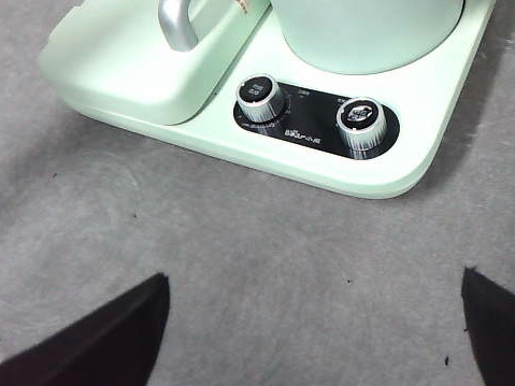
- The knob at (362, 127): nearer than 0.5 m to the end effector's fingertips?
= yes
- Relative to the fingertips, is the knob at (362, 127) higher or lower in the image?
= higher
